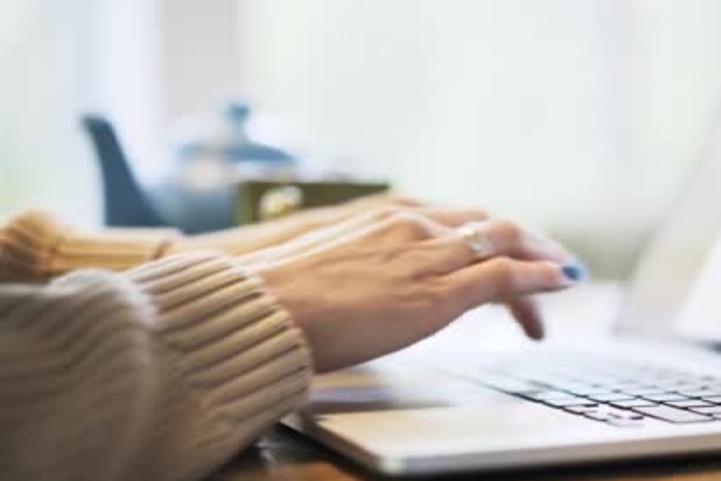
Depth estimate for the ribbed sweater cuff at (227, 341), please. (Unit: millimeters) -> 668 mm
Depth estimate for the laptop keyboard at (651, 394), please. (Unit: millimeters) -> 727 mm
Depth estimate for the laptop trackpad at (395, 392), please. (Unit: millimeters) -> 764 mm
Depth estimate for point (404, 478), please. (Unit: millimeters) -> 618 mm
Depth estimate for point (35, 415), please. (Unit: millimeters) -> 624 mm
